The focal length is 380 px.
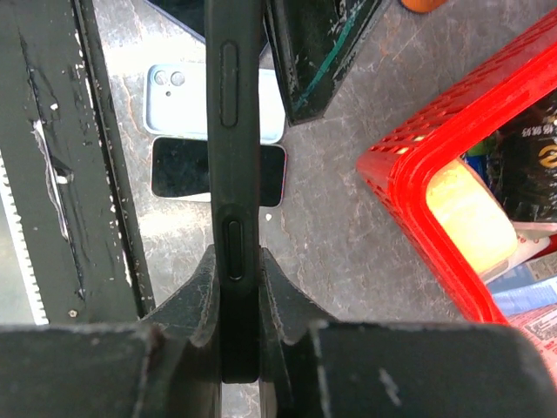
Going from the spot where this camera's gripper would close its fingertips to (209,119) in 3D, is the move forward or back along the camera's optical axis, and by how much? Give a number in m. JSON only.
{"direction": "back", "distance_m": 0.062}

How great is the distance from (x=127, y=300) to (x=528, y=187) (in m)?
0.41

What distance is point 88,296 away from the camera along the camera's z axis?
0.43m

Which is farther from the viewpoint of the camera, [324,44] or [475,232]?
[475,232]

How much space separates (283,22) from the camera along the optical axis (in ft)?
0.41

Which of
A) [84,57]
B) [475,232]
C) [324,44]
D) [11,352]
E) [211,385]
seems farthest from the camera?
[84,57]

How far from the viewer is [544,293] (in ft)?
1.29

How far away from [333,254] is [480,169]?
0.583 ft

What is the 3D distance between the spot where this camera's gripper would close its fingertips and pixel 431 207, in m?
0.15

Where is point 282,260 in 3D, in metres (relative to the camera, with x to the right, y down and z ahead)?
(0.004, 0.061, 0.443)

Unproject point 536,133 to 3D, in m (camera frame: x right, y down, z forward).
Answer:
(0.178, -0.052, 0.273)

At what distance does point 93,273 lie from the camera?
0.43m

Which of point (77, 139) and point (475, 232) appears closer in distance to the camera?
point (475, 232)

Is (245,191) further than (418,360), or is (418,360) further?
(245,191)

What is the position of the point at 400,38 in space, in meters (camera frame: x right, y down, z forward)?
(0.128, -0.180, 0.407)

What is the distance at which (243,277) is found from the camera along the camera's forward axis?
0.328ft

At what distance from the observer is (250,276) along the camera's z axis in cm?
10.0

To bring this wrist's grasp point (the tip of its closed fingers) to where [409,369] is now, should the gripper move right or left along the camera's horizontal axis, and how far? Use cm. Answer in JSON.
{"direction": "right", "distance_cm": 2.6}

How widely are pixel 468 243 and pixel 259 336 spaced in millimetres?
191

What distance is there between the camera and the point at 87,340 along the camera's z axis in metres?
0.03

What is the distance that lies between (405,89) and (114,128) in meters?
0.32

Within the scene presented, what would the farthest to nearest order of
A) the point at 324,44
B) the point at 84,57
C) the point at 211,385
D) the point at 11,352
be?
1. the point at 84,57
2. the point at 324,44
3. the point at 211,385
4. the point at 11,352

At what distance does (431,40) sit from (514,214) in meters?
0.22

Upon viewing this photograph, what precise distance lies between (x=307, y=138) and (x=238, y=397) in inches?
13.13

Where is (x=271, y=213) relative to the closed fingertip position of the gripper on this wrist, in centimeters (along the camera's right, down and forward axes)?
(0.7, -1.3, 28.3)

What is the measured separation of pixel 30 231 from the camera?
0.41 meters

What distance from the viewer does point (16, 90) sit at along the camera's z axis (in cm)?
38.3
